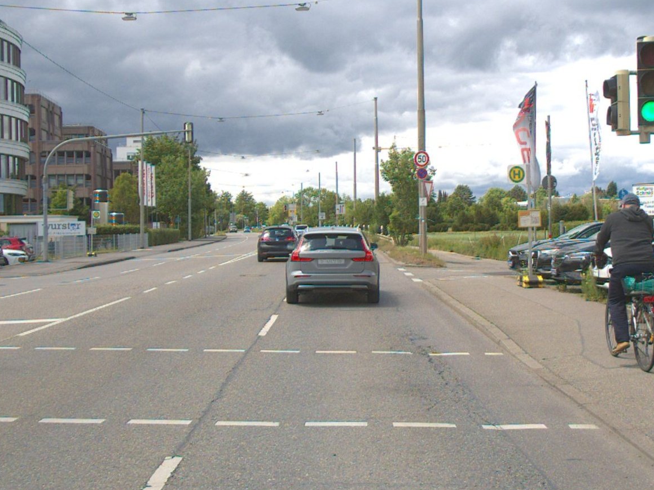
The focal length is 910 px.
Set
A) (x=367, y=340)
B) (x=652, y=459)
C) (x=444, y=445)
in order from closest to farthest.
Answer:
(x=652, y=459)
(x=444, y=445)
(x=367, y=340)

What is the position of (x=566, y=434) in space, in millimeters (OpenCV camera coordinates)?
(1800, 1361, 6830)

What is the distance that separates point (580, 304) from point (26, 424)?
10231 millimetres

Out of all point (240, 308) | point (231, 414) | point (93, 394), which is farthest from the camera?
point (240, 308)

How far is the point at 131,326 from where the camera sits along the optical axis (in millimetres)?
14220

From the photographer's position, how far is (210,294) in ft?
69.4

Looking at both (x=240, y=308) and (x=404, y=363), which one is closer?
(x=404, y=363)

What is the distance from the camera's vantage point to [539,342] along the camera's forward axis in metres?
11.6

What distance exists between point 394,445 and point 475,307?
976cm

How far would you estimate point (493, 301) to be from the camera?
16.8 m

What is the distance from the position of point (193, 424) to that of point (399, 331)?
6711mm

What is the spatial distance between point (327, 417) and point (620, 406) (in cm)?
252

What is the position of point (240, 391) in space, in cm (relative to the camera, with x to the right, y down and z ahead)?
(-81, 132, 864)

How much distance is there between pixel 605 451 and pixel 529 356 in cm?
449

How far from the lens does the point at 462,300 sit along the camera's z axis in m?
17.7

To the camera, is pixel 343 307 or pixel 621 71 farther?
pixel 343 307

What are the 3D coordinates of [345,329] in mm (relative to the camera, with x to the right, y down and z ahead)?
(289, 1224, 13904)

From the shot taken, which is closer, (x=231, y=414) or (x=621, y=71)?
(x=231, y=414)

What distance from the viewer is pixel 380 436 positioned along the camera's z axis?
6.88 m

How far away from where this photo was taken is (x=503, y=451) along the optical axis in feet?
20.8

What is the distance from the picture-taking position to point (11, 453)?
20.6 ft

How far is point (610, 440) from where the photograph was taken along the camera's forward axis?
668 cm

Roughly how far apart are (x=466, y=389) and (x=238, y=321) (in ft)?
22.9
